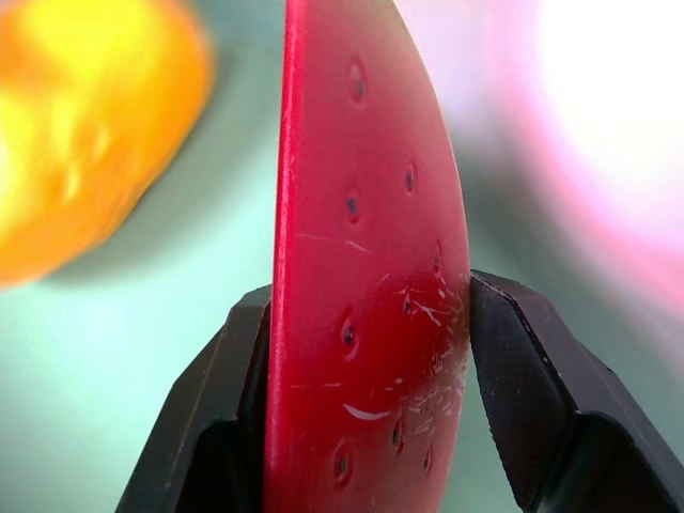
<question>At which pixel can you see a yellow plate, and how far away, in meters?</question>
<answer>No yellow plate in this image</answer>
<question>How far from the camera would you say the red watermelon wedge is?</question>
<answer>Around 0.067 m</answer>
<question>depth of the surface at (388, 284)</question>
<answer>Around 0.071 m</answer>
<question>How far from the camera would you say the surface at (362, 323) is?</question>
<answer>Around 0.066 m</answer>
